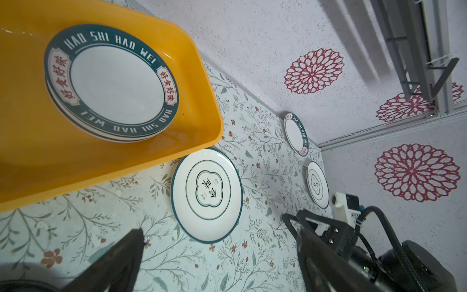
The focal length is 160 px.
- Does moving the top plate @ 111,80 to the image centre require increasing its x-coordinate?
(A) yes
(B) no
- A
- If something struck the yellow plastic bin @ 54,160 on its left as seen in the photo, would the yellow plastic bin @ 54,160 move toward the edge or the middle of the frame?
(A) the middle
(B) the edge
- A
